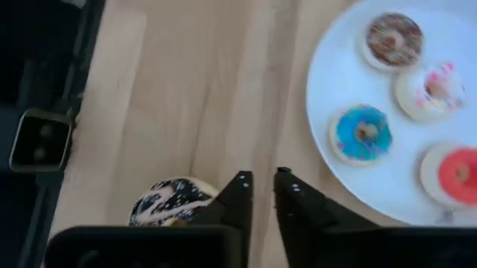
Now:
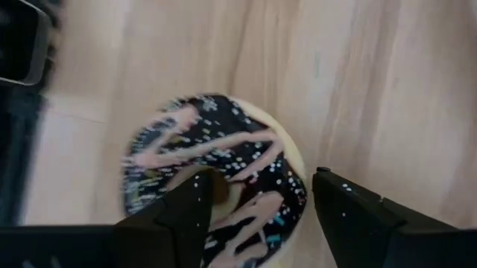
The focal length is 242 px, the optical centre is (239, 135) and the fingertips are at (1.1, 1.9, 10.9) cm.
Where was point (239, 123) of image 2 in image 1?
[196, 195]
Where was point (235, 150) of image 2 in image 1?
[194, 210]
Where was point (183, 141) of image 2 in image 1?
[165, 206]
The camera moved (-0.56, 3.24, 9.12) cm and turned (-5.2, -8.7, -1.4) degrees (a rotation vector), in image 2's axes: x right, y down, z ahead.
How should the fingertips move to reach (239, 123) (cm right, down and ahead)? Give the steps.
Match in image 1: (196, 195)
Lens distortion: small
Corrected for the turn = (196, 195) rotated by (5.2, 8.7, 1.4) degrees = (233, 171)
Parallax in y = 171 - 123 = 48 px
Pixels from centre = 171 - 135 = 36 px
Depth = (focal length * move down - pixels from centre * move ahead) / parallax = (242 * 3.24 - 36 * 9.12) / 48 = (784.08 - 328.32) / 48 = 455.76 / 48 = 9.5 cm
Right of the camera = (x - centre x) * depth / focal length = (239 - 239) * 9.5 / 242 = 0.0 cm
Down from the camera = (y - centre y) * depth / focal length = (123 - 135) * 9.5 / 242 = -0.5 cm
From the fingertips = (right, down, depth) - fingertips = (0.0, -0.5, 9.5) - (1.1, 1.9, 10.9) = (-1.1, -2.4, -1.4) cm
Between the fingers? no
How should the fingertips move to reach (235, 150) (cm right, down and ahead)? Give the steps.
Match in image 1: (194, 210)
Lens distortion: small
Corrected for the turn = (194, 210) rotated by (5.2, 8.7, 1.4) degrees = (230, 185)
Parallax in y = 185 - 150 = 35 px
Pixels from centre = 185 - 135 = 50 px
Depth = (focal length * move down - pixels from centre * move ahead) / parallax = (242 * 3.24 - 50 * 9.12) / 35 = (784.08 - 456) / 35 = 328.08 / 35 = 9.4 cm
Right of the camera = (x - centre x) * depth / focal length = (235 - 239) * 9.4 / 242 = -0.2 cm
Down from the camera = (y - centre y) * depth / focal length = (150 - 135) * 9.4 / 242 = 0.6 cm
From the fingertips = (right, down, depth) - fingertips = (-0.2, 0.6, 9.4) - (1.1, 1.9, 10.9) = (-1.3, -1.3, -1.5) cm
Between the fingers? maybe
